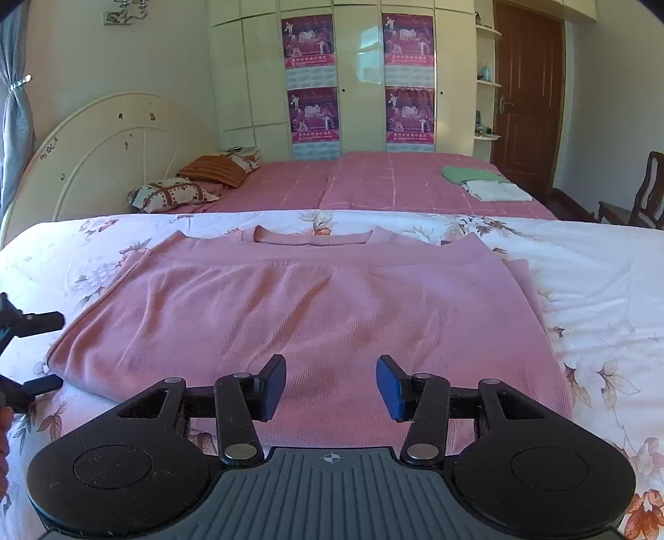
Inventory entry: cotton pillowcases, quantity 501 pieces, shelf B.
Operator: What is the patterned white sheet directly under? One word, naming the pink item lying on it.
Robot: Garment
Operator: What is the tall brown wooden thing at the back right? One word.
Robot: Door
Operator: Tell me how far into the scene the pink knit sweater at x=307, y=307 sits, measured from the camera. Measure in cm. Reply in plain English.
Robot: Around 29 centimetres.
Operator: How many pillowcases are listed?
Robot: The entry lists 501 pieces.
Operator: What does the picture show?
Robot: A black two-fingered gripper faces a pink garment spread on a floral white sheet, with a bed, cabinets and a door in the room behind.
